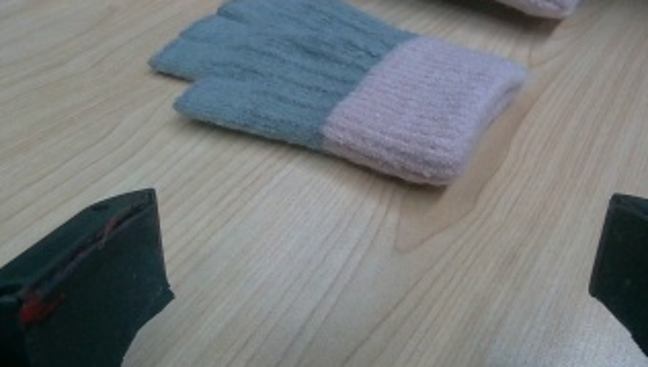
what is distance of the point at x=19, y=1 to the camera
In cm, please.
roughly 27.8 centimetres
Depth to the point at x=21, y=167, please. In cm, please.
roughly 17.5 centimetres
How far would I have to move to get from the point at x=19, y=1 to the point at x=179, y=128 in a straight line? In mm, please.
roughly 178 millimetres
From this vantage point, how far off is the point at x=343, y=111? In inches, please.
roughly 6.8 inches
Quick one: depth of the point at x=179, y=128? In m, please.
roughly 0.188 metres
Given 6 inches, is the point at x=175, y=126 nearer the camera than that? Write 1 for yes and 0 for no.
0
